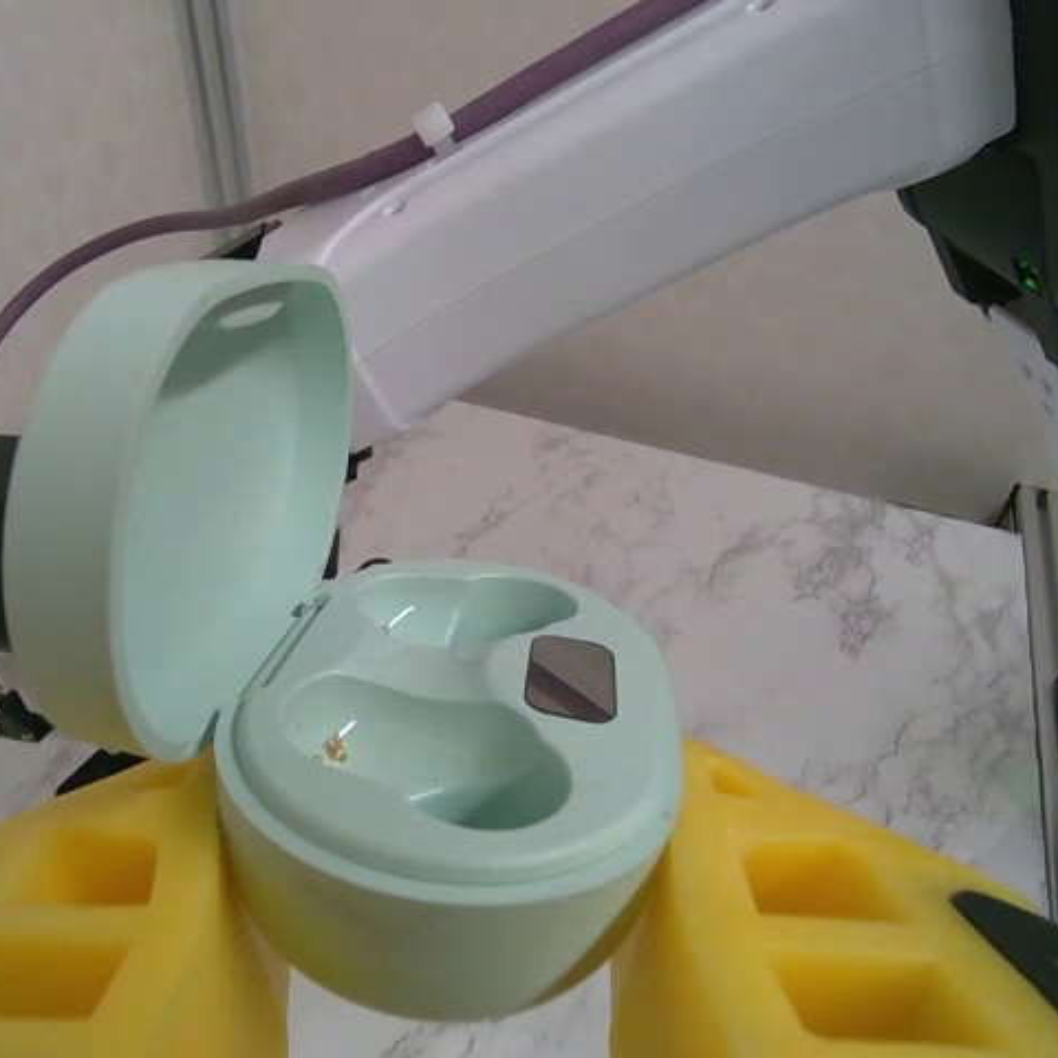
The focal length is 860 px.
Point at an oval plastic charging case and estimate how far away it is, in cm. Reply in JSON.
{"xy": [448, 737], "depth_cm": 7.5}
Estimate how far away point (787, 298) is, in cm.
66.9
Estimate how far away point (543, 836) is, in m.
0.060
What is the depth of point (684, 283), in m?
0.698
